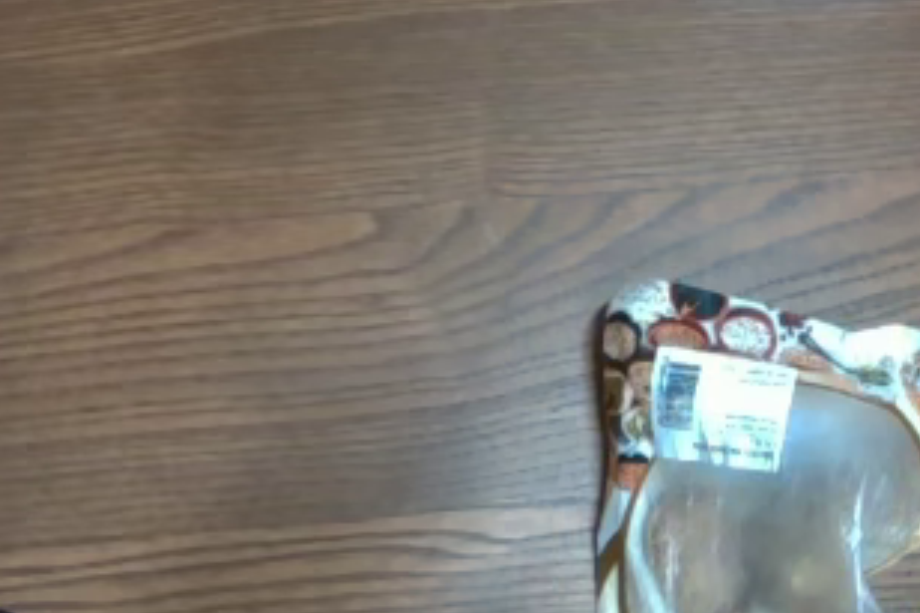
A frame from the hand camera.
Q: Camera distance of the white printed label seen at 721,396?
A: Roughly 32.5 cm.
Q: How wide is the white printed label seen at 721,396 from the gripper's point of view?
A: The white printed label seen at 721,396: about 4.6 cm.
